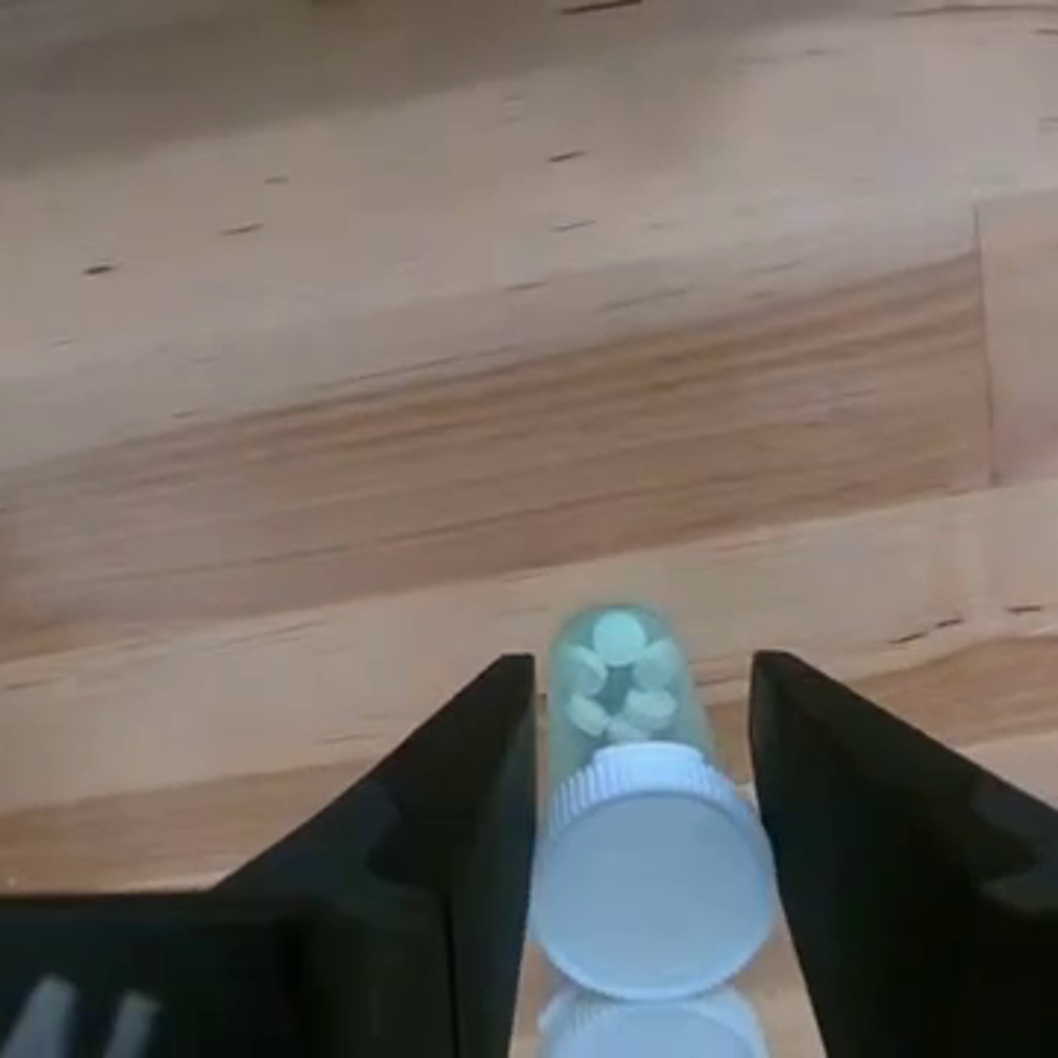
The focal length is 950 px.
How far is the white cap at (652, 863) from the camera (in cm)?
10.1
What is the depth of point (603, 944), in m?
0.098
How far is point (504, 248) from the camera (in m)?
0.144
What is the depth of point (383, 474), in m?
0.151
